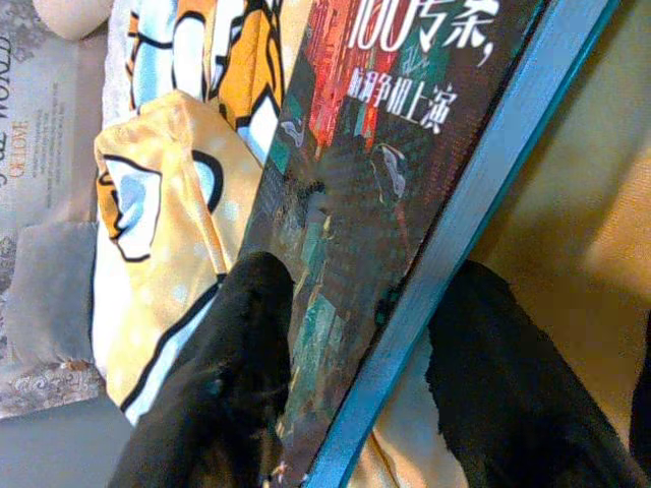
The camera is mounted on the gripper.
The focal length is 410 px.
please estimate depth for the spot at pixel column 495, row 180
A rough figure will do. Around 3in.
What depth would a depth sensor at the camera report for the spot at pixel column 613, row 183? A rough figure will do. That's 3in.
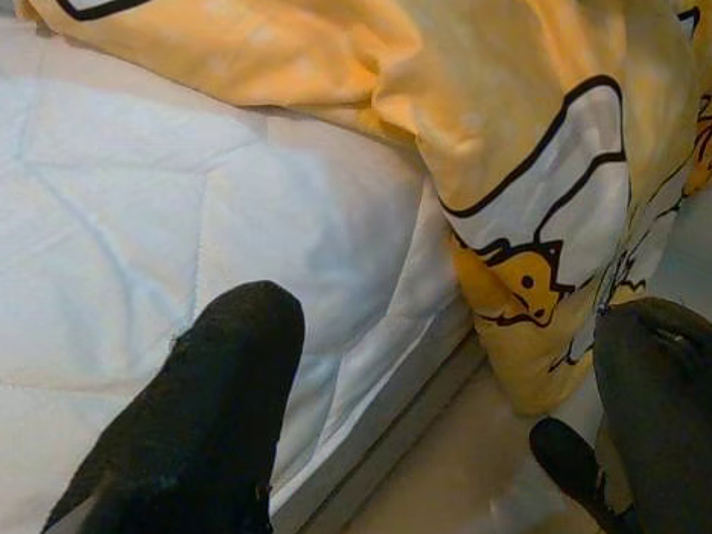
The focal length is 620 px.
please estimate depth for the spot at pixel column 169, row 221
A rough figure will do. Around 12in.
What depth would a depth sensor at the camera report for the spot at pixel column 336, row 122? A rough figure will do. That's 13in.
